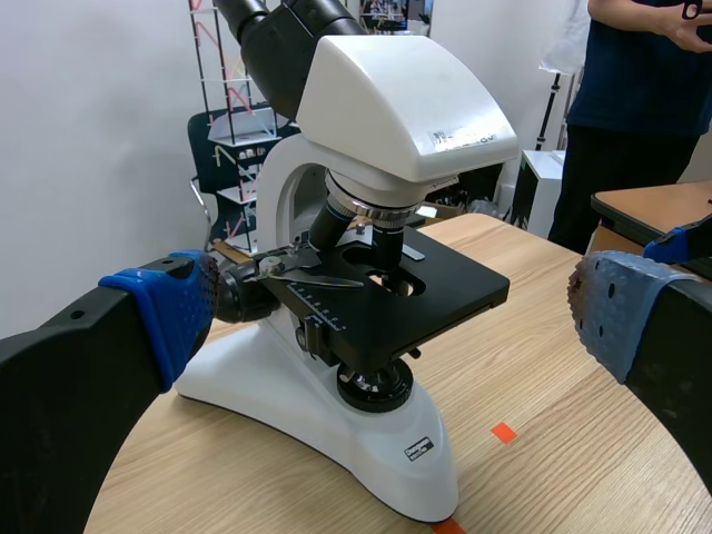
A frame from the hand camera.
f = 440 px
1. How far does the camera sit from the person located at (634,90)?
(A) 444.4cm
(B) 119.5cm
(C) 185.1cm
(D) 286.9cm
(B)
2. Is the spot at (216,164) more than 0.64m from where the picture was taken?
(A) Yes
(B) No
(A)
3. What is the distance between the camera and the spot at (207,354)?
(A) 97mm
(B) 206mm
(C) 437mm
(C)
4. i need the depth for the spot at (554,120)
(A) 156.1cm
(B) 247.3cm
(B)
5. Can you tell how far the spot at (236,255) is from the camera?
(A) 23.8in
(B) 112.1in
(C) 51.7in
(C)
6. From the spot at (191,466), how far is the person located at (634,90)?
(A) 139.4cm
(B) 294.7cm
(A)
